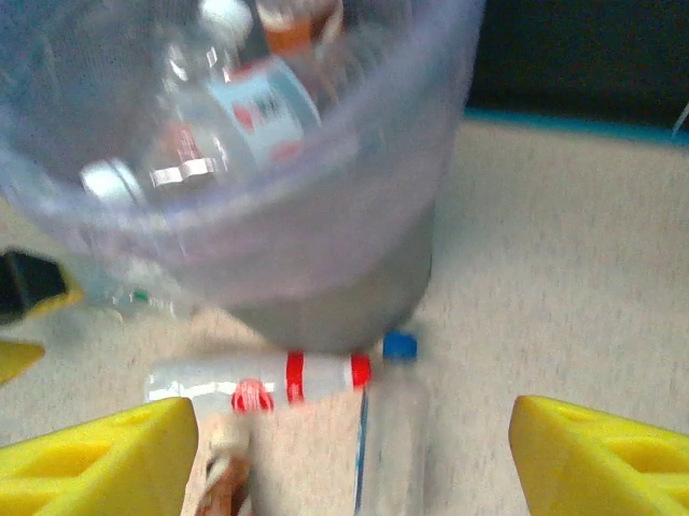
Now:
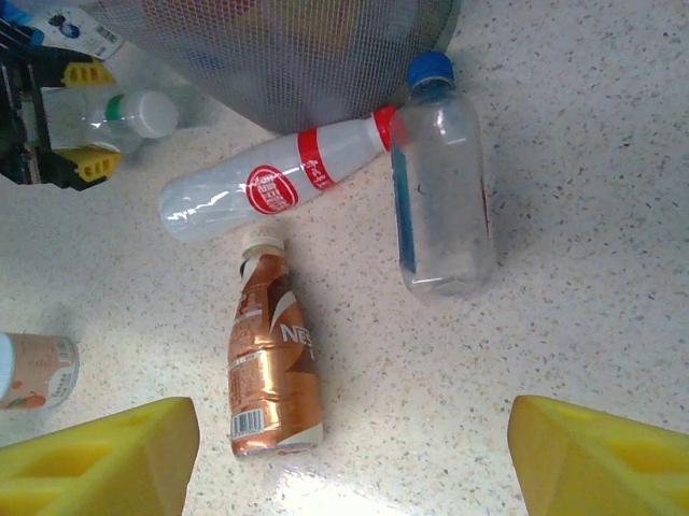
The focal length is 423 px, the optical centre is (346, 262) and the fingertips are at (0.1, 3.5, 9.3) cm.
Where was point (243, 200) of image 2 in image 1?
[226, 399]
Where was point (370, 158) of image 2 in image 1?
[340, 390]
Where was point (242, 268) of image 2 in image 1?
[210, 465]
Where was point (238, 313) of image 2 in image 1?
[200, 512]
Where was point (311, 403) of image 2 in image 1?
out of view
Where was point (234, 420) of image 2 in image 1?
out of view
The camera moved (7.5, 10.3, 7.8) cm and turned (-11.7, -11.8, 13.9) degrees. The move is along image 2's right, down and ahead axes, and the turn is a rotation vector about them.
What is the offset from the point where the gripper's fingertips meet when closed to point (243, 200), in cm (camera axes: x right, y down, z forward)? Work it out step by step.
In image 1: (226, 399)
Lens distortion: small
Corrected for the turn = (226, 399) rotated by (11.7, 11.8, -13.9) degrees = (342, 319)
Disparity in y = 319 - 200 = 119 px
Pixels from centre = 319 - 262 = 57 px
Depth = (focal length × move down - pixels from centre × move ahead) / disparity = (423 × 10.3 - 57 × 7.8) / 119 = (4356.9 - 444.6) / 119 = 3912.3 / 119 = 32.9 cm
Right of the camera = (x - centre x) × depth / focal length = (243 - 346) × 32.9 / 423 = -8.0 cm
Down from the camera = (y - centre y) × depth / focal length = (200 - 262) × 32.9 / 423 = -4.8 cm
Offset = (right, down, depth) - fingertips = (-8.0, -4.8, 32.9) - (0.1, 3.5, 9.3) = (-8.1, -8.3, 23.6) cm
Is that point where the fingertips would close? no
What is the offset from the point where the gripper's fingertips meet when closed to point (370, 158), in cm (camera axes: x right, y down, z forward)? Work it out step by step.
In image 1: (340, 390)
Lens distortion: small
Corrected for the turn = (340, 390) rotated by (11.7, 11.8, -13.9) degrees = (447, 290)
Disparity in y = 290 - 158 = 132 px
Pixels from centre = 290 - 262 = 28 px
Depth = (focal length × move down - pixels from centre × move ahead) / disparity = (423 × 10.3 - 28 × 7.8) / 132 = (4356.9 - 218.4) / 132 = 4138.5 / 132 = 31.4 cm
Right of the camera = (x - centre x) × depth / focal length = (370 - 346) × 31.4 / 423 = 1.8 cm
Down from the camera = (y - centre y) × depth / focal length = (158 - 262) × 31.4 / 423 = -7.7 cm
Offset = (right, down, depth) - fingertips = (1.8, -7.7, 31.4) - (0.1, 3.5, 9.3) = (1.7, -11.2, 22.1) cm
Is that point where the fingertips would close? no
